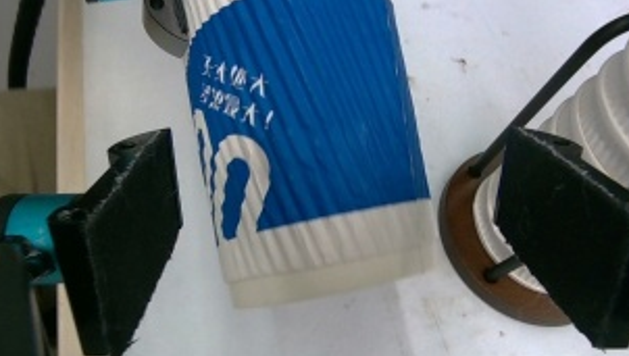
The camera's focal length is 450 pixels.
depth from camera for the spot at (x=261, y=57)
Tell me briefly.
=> The depth of the spot at (x=261, y=57) is 10.0 centimetres.
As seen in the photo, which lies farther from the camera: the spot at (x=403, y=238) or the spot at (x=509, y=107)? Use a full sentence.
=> Measured from the camera, the farther of the spot at (x=403, y=238) and the spot at (x=509, y=107) is the spot at (x=509, y=107).
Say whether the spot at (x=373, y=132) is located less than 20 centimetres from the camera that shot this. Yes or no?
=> Yes.
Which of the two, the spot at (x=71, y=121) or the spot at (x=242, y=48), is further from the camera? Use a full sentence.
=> Between the spot at (x=71, y=121) and the spot at (x=242, y=48), the one lying at greater depth is the spot at (x=71, y=121).
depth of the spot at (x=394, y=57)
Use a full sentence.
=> The spot at (x=394, y=57) lies at roughly 11.0 centimetres from the camera.
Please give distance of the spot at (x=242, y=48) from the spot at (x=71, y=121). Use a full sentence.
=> The spot at (x=71, y=121) lies at a distance from the spot at (x=242, y=48) of about 19.3 centimetres.
